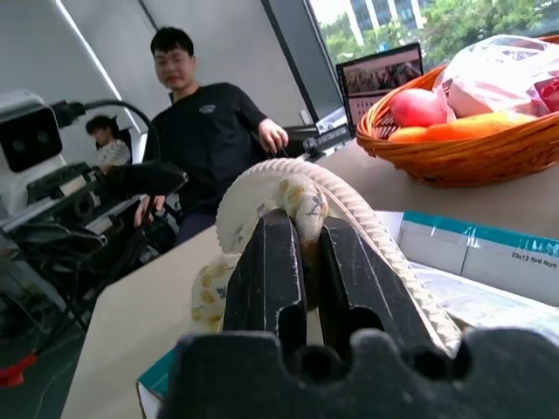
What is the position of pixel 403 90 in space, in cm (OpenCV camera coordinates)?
(16.9, -15.6, 45.0)

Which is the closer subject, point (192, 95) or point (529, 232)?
point (529, 232)

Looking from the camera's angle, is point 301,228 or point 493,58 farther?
point 493,58

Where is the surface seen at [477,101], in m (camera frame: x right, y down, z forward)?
(0.207, -0.110, 0.350)

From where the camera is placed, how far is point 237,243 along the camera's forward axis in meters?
0.144

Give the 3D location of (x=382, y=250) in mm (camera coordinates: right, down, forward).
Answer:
(34, 13, 110)

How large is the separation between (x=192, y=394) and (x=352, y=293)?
32 millimetres

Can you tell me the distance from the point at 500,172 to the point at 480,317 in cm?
17.7

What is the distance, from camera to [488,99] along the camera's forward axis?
1.124ft

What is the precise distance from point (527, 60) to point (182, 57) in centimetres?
109.2

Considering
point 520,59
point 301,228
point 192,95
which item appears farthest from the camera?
point 192,95

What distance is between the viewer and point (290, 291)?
0.064 meters

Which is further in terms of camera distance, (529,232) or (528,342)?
(529,232)

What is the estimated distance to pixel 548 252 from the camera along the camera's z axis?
212 millimetres

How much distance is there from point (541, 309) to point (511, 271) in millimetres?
32

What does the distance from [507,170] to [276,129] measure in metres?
0.900

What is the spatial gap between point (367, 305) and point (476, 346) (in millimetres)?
18

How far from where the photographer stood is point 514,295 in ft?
0.710

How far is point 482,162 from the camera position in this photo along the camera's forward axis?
0.318m

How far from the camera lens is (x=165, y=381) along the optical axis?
26.3 cm

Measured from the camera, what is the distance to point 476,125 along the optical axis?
0.321 m

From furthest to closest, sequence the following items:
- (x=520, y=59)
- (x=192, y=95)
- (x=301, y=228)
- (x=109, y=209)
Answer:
(x=192, y=95) → (x=520, y=59) → (x=109, y=209) → (x=301, y=228)

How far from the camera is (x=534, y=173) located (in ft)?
1.072
